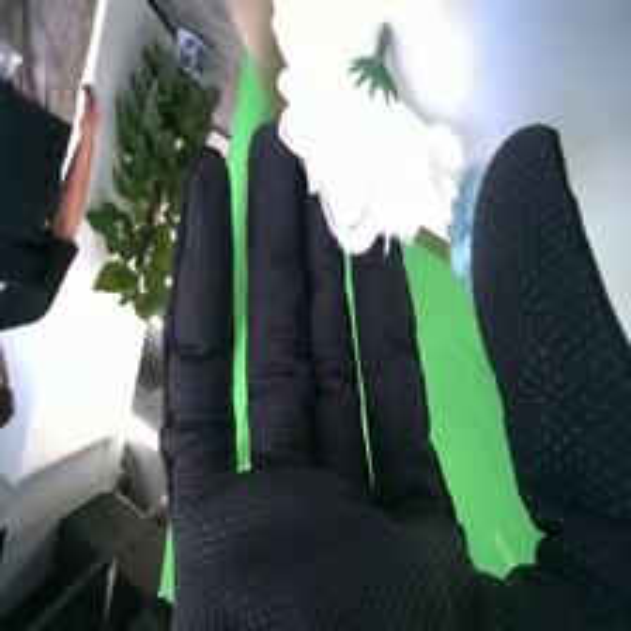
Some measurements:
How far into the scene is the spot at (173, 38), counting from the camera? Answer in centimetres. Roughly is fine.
272 centimetres
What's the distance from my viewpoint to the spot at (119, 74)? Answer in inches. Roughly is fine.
97 inches
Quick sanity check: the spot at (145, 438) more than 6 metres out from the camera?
No
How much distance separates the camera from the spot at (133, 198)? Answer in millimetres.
2534 millimetres
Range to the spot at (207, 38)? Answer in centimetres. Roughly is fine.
250 centimetres
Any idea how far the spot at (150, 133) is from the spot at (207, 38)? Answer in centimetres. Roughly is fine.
61 centimetres
